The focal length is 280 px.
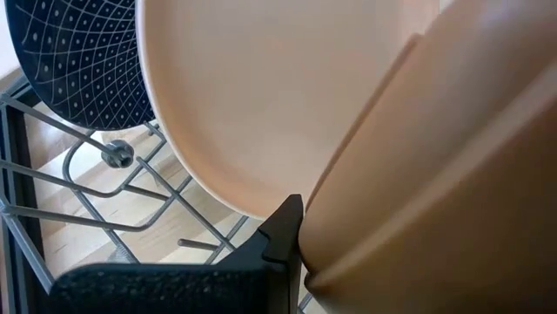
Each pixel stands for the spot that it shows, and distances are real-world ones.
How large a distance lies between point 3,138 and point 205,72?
0.36 metres

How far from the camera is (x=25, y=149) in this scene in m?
0.34

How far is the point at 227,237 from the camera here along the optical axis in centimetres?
23.5

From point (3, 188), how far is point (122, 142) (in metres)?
0.16

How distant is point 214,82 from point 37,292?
0.28 metres

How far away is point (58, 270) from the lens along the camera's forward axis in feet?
0.89

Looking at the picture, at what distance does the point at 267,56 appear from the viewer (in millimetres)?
152

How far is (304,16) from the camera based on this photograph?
0.15 metres

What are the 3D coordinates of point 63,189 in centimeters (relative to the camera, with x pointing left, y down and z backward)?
(23.7, 3.3, -30.4)

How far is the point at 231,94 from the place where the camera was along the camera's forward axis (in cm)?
15.1

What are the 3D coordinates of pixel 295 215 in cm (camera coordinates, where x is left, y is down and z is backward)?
(-0.4, 1.7, -8.5)

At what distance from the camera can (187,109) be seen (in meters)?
0.14

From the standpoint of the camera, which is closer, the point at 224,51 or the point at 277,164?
the point at 224,51

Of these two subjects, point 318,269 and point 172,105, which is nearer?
point 318,269

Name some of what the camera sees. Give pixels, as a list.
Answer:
- blue patterned plate (79, 61)

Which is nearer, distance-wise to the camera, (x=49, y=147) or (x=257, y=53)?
(x=257, y=53)

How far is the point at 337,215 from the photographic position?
68mm

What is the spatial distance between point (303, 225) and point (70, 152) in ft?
1.12
